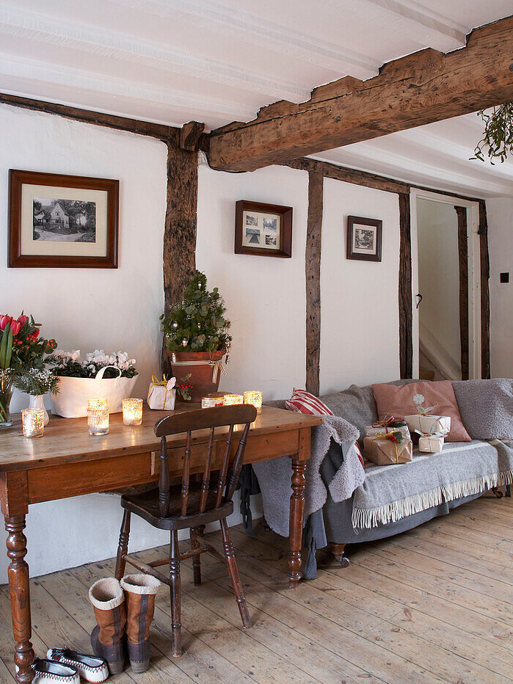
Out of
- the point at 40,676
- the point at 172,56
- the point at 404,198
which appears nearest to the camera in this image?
the point at 40,676

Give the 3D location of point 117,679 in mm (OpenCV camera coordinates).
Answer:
(-484, 1170, 2119)

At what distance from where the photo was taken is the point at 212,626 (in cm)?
246

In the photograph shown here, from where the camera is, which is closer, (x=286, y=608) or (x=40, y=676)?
(x=40, y=676)

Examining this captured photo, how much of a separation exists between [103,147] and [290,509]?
198 cm

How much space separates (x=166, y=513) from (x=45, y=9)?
1.83 meters

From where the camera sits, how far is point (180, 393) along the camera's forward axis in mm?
3102

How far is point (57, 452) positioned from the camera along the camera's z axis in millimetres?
2071

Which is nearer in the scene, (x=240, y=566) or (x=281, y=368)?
(x=240, y=566)

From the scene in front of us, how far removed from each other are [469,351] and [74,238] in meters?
3.91

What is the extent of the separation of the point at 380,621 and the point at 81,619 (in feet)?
4.00

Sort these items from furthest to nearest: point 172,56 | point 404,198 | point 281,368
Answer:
point 404,198
point 281,368
point 172,56

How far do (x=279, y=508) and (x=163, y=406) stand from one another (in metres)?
0.77

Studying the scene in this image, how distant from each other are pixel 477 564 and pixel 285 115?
2403mm

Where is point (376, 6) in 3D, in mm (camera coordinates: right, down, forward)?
(398, -1107, 2055)

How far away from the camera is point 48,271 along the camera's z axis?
2922mm

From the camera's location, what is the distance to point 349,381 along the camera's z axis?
4358 millimetres

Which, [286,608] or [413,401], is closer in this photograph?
[286,608]

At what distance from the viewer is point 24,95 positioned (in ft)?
9.28

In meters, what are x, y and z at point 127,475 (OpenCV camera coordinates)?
(-0.47, 0.48, 2.22)

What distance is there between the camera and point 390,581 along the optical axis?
2.86 metres

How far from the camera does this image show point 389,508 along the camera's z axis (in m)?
3.13

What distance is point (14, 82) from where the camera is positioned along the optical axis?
2665 millimetres
